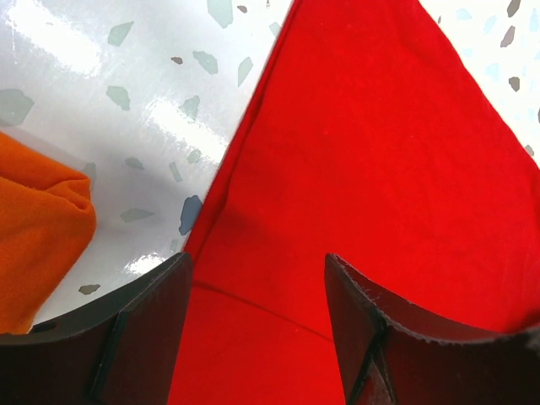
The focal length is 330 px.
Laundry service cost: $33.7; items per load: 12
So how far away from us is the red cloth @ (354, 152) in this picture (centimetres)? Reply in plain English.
Looks like 21.3 cm.
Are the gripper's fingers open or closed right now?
Open
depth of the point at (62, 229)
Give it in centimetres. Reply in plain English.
Estimated at 11.8 cm.
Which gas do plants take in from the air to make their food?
Carbon dioxide
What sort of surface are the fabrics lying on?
They are lying on a shiny, pale surface with a speckled, terrazzo-like look.
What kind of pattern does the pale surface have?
Scattered grey, stone-like flecks
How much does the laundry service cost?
$33.7
